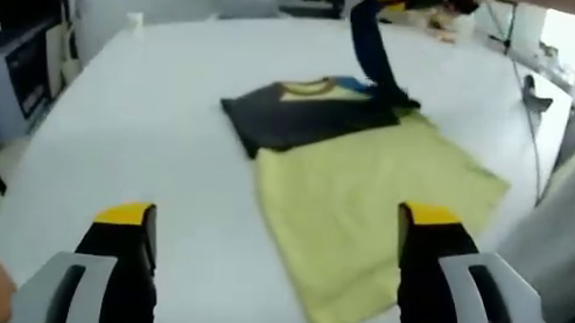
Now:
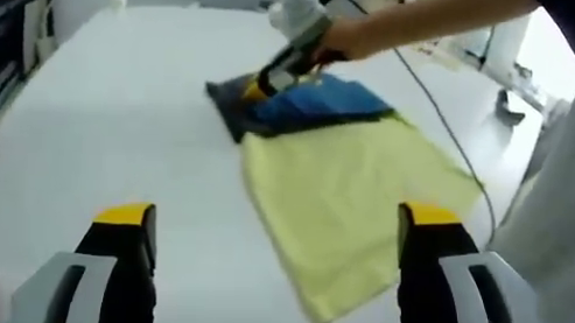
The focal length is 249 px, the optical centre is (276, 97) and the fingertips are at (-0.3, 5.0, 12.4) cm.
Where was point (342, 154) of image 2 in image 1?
[356, 162]
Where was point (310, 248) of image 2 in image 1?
[318, 263]
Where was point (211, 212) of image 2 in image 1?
[220, 228]
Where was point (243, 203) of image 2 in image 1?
[253, 220]
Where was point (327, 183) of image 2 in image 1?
[339, 193]
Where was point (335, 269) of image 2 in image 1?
[342, 283]
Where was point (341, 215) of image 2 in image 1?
[351, 226]
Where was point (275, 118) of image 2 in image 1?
[290, 130]
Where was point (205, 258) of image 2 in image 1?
[211, 271]
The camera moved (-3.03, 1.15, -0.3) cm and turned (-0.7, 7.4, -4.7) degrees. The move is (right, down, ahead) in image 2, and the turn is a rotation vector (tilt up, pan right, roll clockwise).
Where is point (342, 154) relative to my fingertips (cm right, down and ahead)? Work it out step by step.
In image 1: (356, 162)
Lens distortion: too large to triangulate
Estimated depth ≈ 31.7 cm
Right of the camera ≈ 8.8 cm
Down from the camera ≈ 7.6 cm
Offset = (right, down, depth) - fingertips = (8.8, 7.6, 31.7) - (-0.3, 5.0, 12.4) = (9.1, 2.6, 19.3) cm
Between the fingers? no
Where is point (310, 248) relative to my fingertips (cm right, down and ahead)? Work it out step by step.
In image 1: (318, 263)
Lens distortion: large, but it has little effect on this depth
Corrected for the turn = (318, 263) rotated by (0.7, -7.4, 4.7) degrees = (272, 259)
Shift in x = 272 - 310 = -38 px
Pixels from centre = 272 - 276 = -4 px
Depth = (focal length × move right - pixels from centre × move ahead) / shift = (249 × (-3.03) - (-4) × (-0.3)) / (-38) = (-754.47 - 1.2) / (-38) = -755.67 / (-38) = 19.9 cm
Right of the camera ≈ 3.2 cm
Down from the camera ≈ 14.1 cm
Offset = (right, down, depth) - fingertips = (3.2, 14.1, 19.9) - (-0.3, 5.0, 12.4) = (3.5, 9.1, 7.5) cm
Between the fingers? no
